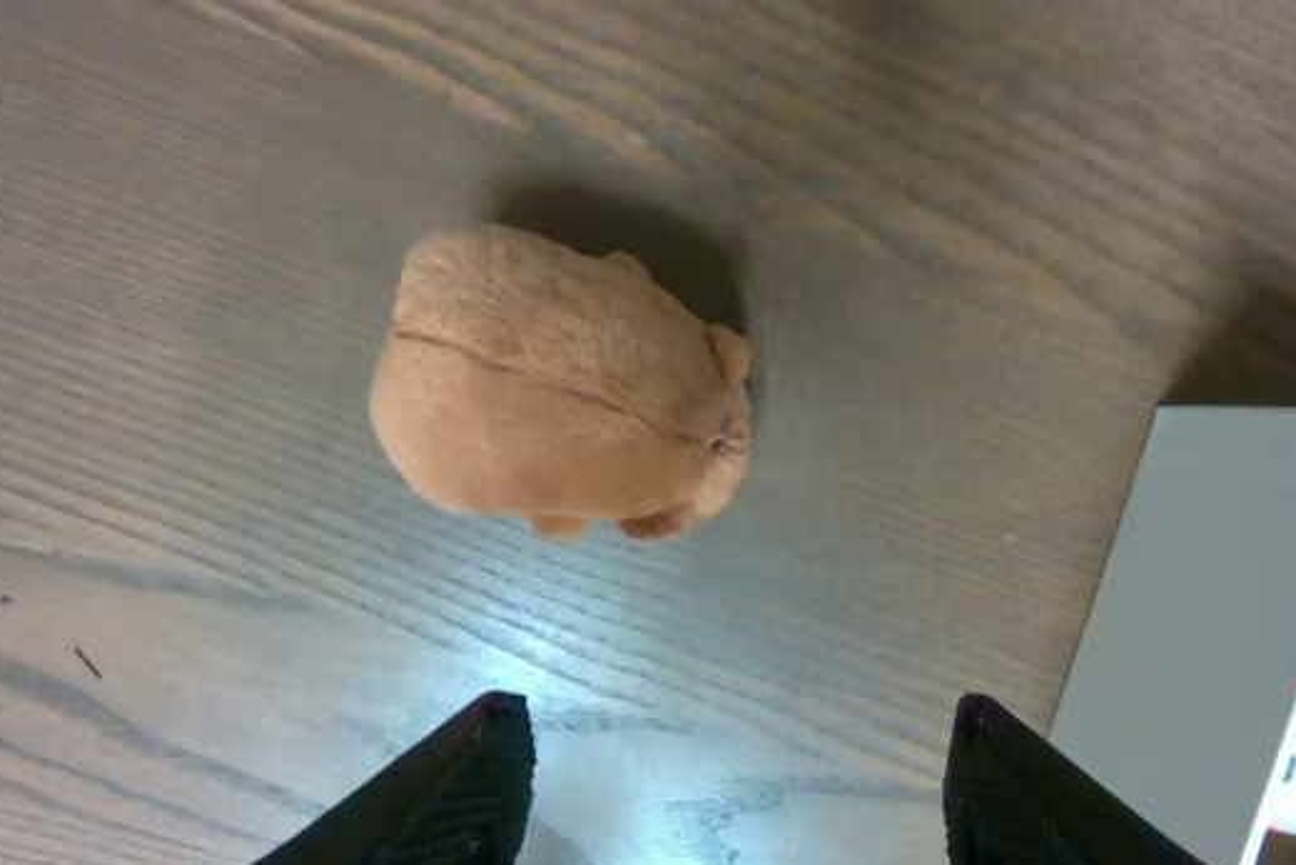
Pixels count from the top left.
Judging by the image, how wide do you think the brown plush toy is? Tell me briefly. Looks like 9.9 cm.
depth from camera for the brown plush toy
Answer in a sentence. I'd say 19.4 cm.
